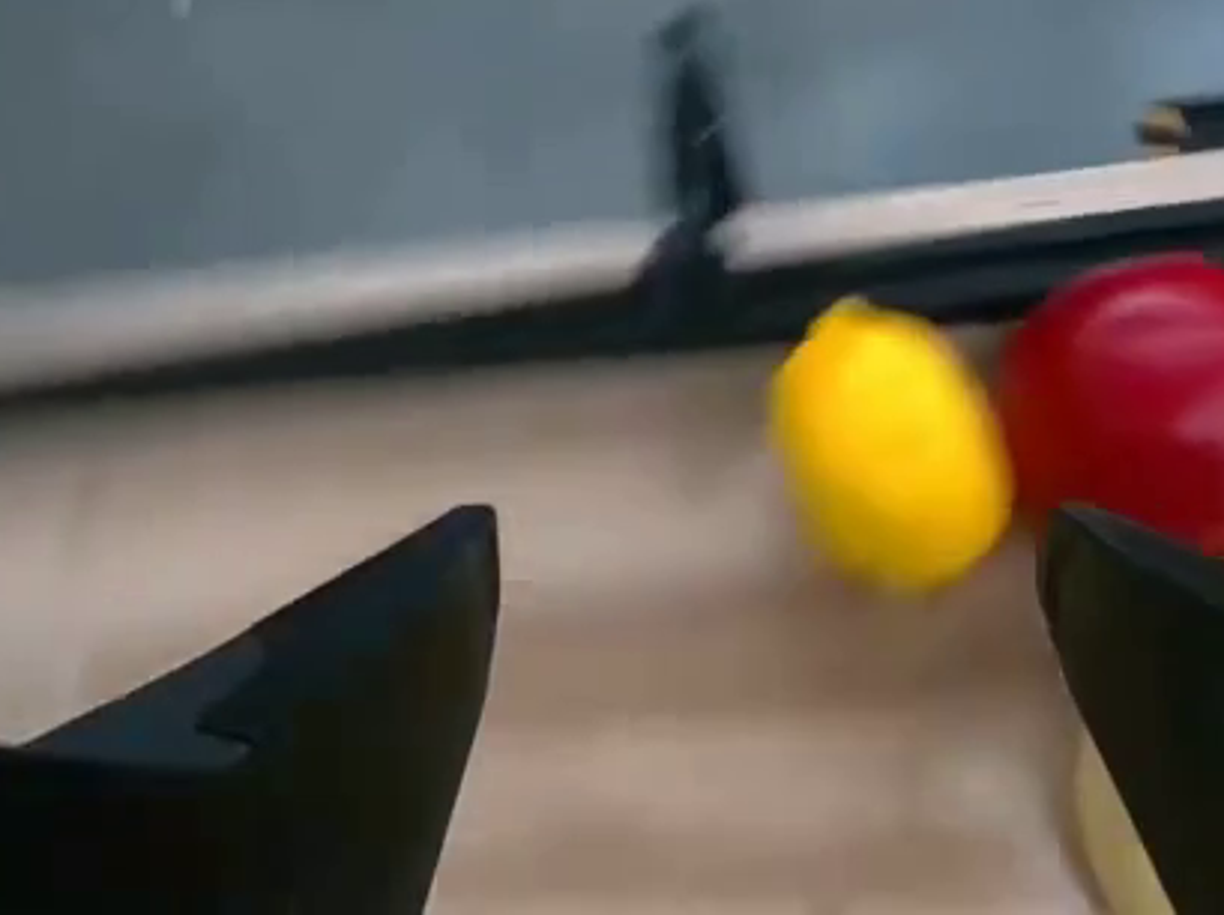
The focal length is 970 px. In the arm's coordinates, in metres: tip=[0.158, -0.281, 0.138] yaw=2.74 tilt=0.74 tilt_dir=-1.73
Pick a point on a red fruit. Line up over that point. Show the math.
Red fruit: at (1168, 402)
Spot straight below the gripper: (860, 652)
Error right in the picture ≈ 0.069 m
Error up in the picture ≈ 0.045 m
Picture right, in the arm's axes = (cos(yaw), sin(yaw)) = (cos(2.74), sin(2.74)) = (-0.920, 0.391)
Picture up, in the arm's axes = (-sin(yaw), cos(yaw)) = (-0.391, -0.920)
Move = error right * picture right + error up * picture up = 0.069 * (-0.920, 0.391) + 0.045 * (-0.391, -0.920) = (-0.081, -0.014) m
Goal = tip + move = (0.158, -0.281) + (-0.081, -0.014) = (0.077, -0.295) m
Distance to move = sqrt((-0.081)^2 + (-0.014)^2) = 0.082 m
Lined up already (within 0.02 m)? 0.082 >= 0.02, so no
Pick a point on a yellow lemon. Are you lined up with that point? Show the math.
Yellow lemon: at (884, 447)
Spot straight below the gripper: (860, 652)
Error right in the picture ≈ 0.010 m
Error up in the picture ≈ 0.041 m
Picture right, in the arm's axes = (cos(yaw), sin(yaw)) = (cos(2.74), sin(2.74)) = (-0.920, 0.391)
Picture up, in the arm's axes = (-sin(yaw), cos(yaw)) = (-0.391, -0.920)
Move = error right * picture right + error up * picture up = 0.010 * (-0.920, 0.391) + 0.041 * (-0.391, -0.920) = (-0.025, -0.034) m
Goal = tip + move = (0.158, -0.281) + (-0.025, -0.034) = (0.133, -0.315) m
Distance to move = sqrt((-0.025)^2 + (-0.034)^2) = 0.042 m
Lined up (within 0.02 m)? 0.042 >= 0.02, so no
